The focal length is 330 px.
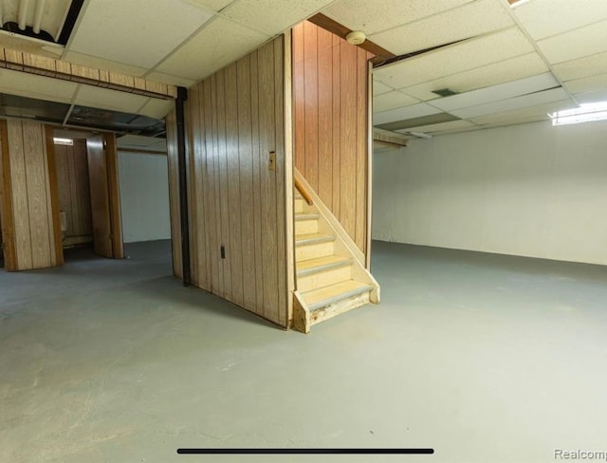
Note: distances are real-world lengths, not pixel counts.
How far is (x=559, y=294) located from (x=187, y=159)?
4550mm

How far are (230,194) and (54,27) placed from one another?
1792mm

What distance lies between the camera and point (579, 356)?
2225 millimetres

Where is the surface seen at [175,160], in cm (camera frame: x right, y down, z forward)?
(-166, -92, 425)

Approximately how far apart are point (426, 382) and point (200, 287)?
2856 mm

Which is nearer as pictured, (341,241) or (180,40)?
(180,40)

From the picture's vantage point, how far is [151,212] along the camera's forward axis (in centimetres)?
840

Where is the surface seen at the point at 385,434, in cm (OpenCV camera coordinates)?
(38, 93, 151)

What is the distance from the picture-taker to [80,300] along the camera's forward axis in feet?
11.5

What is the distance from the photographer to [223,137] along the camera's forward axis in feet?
10.9

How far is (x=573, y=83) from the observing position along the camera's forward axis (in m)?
3.73

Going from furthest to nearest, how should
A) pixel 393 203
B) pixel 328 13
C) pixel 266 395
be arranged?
pixel 393 203, pixel 328 13, pixel 266 395

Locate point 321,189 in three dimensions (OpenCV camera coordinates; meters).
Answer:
(0.21, -0.50, 3.88)

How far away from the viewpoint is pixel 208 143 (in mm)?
3588

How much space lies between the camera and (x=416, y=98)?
4281 millimetres

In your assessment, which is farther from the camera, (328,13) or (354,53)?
(354,53)

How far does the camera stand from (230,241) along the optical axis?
3.34 meters

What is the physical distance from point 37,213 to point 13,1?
3995 mm

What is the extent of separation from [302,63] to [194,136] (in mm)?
1588

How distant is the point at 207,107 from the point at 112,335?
7.86 feet

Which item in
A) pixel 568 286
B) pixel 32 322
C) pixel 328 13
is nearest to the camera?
pixel 328 13

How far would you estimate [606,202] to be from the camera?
5051 millimetres

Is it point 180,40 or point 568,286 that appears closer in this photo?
point 180,40
